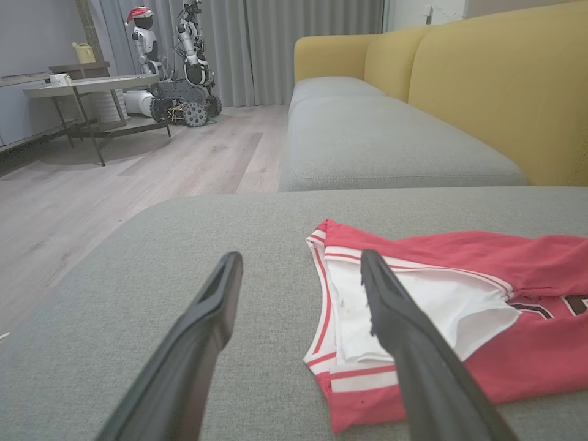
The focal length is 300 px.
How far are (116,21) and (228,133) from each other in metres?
2.13

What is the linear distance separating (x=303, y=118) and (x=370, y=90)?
88.0 cm

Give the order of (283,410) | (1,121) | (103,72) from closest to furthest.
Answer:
(283,410), (1,121), (103,72)

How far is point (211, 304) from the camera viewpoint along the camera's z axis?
78 mm

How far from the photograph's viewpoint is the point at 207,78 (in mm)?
2776

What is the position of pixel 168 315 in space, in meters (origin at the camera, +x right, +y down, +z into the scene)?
(-0.114, 0.086, 0.268)

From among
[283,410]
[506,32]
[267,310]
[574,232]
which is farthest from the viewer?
[506,32]

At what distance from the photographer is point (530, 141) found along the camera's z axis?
2.280 feet

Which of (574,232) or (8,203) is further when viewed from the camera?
(8,203)

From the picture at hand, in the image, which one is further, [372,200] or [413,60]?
[413,60]

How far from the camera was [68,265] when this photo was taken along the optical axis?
963 mm

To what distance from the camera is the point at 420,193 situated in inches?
18.49

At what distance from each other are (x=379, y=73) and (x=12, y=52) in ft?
8.48

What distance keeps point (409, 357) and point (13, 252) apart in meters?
1.41

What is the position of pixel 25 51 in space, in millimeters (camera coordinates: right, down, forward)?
(-1990, -1255, 2196)

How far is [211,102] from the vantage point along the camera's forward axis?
9.678 ft

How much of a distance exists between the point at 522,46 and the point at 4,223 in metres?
1.91

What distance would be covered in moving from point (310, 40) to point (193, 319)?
2978 mm

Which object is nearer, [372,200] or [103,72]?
[372,200]

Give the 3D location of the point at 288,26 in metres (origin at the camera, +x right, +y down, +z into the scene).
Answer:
(-0.061, -2.063, 3.232)

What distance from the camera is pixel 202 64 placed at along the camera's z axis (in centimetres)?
265.9

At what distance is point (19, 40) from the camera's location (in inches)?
84.26

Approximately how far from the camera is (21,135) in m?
1.85
